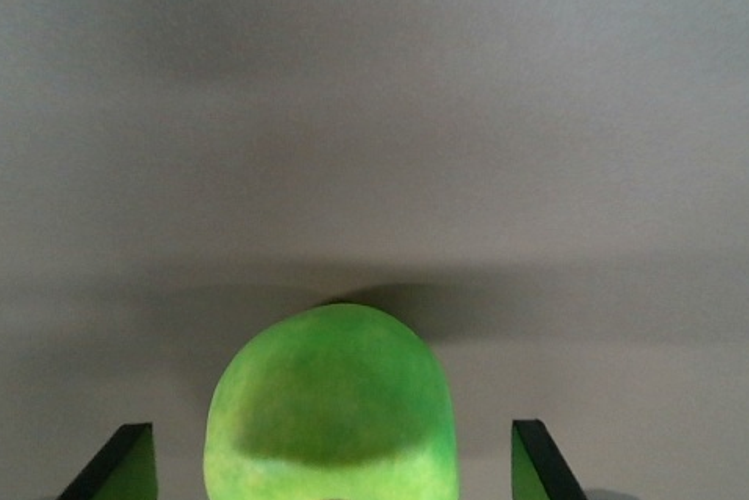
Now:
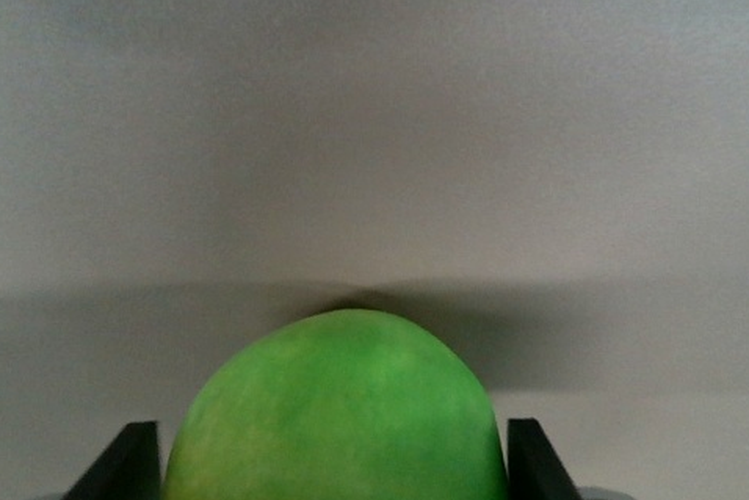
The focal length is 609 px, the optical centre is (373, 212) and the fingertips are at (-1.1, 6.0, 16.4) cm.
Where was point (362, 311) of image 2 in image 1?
[353, 303]
